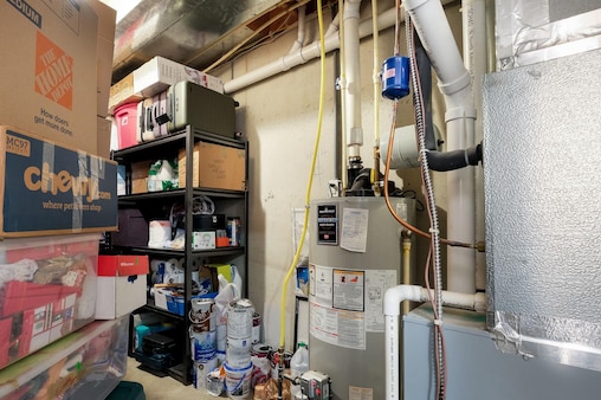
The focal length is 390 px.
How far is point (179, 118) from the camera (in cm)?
178.7
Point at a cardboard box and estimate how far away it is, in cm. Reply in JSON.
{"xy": [157, 81], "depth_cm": 178.1}
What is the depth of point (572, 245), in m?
0.714
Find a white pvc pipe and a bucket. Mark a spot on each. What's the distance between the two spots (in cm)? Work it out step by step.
White pvc pipe: at (299, 31), depth ~ 173.2 cm
Bucket: at (125, 124), depth ~ 213.4 cm
Offset across the image ~ 99.4 cm
Depth offset = 213.4 - 173.2 = 40.2 cm
Total distance = sqrt(offset across the image**2 + depth offset**2) = sqrt(99.4**2 + 40.2**2) = 107.2 cm
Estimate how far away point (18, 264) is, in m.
0.733
